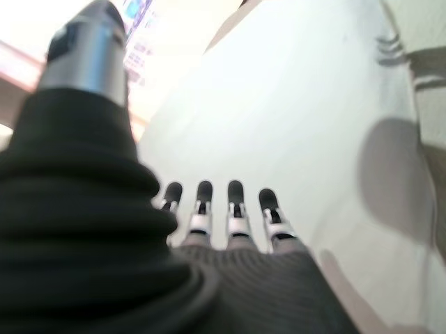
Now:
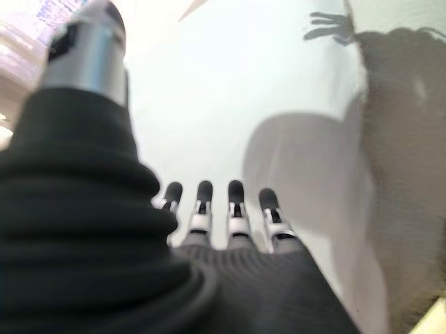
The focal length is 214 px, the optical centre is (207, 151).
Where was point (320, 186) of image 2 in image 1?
[375, 192]
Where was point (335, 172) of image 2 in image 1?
[391, 177]
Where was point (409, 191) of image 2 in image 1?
out of view
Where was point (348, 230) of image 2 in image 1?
[412, 237]
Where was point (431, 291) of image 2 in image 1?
out of view
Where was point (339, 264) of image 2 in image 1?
[405, 272]
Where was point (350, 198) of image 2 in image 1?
[411, 203]
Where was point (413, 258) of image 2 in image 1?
out of view
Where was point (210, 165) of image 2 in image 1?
[255, 177]
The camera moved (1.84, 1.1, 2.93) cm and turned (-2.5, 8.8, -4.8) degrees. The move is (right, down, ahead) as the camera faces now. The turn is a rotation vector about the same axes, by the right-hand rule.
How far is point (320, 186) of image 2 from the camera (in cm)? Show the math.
Match in image 1: (375, 192)
Lens distortion: small
With the camera's turn undone = (375, 192) rotated by (2.5, -8.8, 4.8) degrees = (323, 190)
Parallax in y = 190 - 186 = 4 px, too small to triangulate
Depth ≈ 29.9 cm
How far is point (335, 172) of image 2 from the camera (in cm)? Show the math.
Match in image 1: (391, 177)
Lens distortion: too large to triangulate
Depth ≈ 30.1 cm
